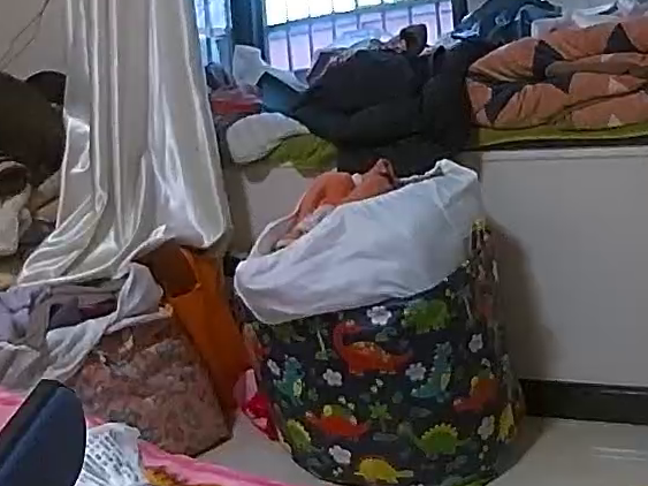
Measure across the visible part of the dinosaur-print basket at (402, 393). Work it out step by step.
Physical span ≈ 50.9 cm
Opposite edges: (277, 432), (504, 347)
Span in the image = √((504 − 277)² + (432 − 347)²) = 242 px
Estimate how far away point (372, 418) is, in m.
1.289
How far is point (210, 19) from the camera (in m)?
2.718
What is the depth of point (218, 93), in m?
2.176
